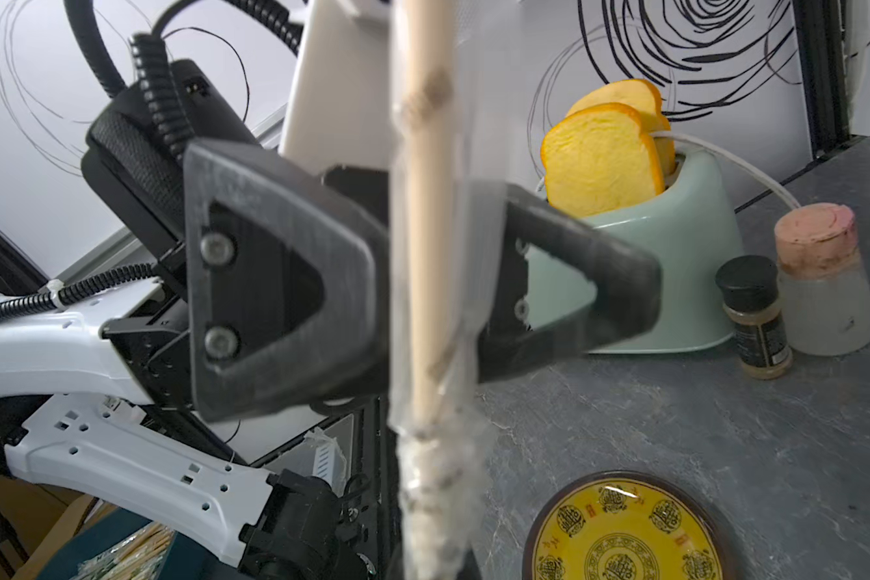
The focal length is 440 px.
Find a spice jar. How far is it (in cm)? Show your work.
Pixel: (748, 273)
Opposite edges: (743, 256), (765, 378)
Size in pixels = √((765 − 743)² + (378 − 256)²) = 124 px
True size ≈ 10.8 cm
Depth = focal length × true size / size in pixels = 440 × 10.8 / 124 = 38.3 cm
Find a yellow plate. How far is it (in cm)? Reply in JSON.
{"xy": [627, 571], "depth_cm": 33.4}
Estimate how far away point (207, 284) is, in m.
0.104
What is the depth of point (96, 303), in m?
0.256
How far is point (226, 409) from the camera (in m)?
0.103
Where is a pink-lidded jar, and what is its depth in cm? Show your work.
Pixel: (826, 289)
Opposite edges: (805, 206), (838, 354)
Size in pixels = √((838 − 805)² + (354 − 206)²) = 152 px
True size ≈ 12.2 cm
Depth = focal length × true size / size in pixels = 440 × 12.2 / 152 = 35.3 cm
